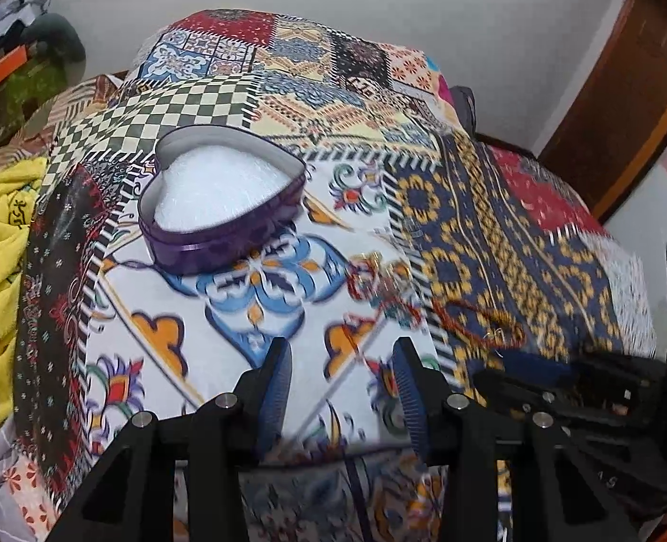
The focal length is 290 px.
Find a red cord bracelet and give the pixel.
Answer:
(480, 322)

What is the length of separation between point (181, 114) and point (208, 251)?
0.525ft

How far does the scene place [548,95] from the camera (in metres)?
1.300

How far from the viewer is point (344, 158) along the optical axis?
219 millimetres

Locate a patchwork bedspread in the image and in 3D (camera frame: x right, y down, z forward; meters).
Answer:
(509,213), at (0.173, -0.057, 0.248)

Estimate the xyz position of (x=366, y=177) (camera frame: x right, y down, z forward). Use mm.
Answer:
(25, -73, 219)

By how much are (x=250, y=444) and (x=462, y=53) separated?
1779mm

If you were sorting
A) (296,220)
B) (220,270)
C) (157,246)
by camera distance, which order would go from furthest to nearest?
(296,220) > (220,270) > (157,246)

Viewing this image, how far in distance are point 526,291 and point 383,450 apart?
0.169 meters

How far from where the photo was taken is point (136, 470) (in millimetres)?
46

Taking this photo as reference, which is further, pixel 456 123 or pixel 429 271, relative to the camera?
pixel 456 123

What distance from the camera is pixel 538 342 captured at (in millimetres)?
170

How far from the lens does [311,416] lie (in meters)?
0.114

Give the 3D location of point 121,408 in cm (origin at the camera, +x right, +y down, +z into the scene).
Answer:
(-9.6, 6.1, 9.5)

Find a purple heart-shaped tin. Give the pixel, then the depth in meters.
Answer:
(223, 232), 0.133 meters

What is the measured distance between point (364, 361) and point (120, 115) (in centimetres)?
32.8

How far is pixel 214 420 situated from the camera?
69 millimetres

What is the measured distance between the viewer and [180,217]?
139 millimetres

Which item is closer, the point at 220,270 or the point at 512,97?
the point at 220,270

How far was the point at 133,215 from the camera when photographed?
15.5 cm
